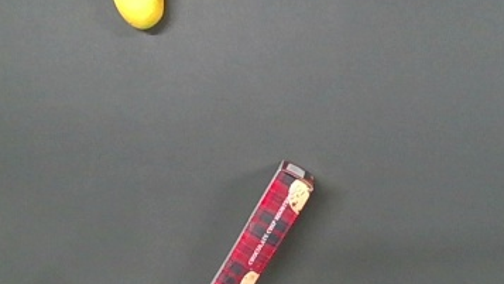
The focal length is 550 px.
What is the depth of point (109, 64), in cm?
61.6
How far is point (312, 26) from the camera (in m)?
0.598
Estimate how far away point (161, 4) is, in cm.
58.3
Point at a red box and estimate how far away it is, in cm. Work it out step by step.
Pixel: (246, 264)
Opposite edges: (226, 257), (259, 276)
Size in the image = sqrt((259 - 226)**2 + (276 - 257)**2) = 38 px
Physical size ~ 4.0 cm
Distance = focal length * physical size / size in the image = 550 * 4.0 / 38 = 57.9 cm
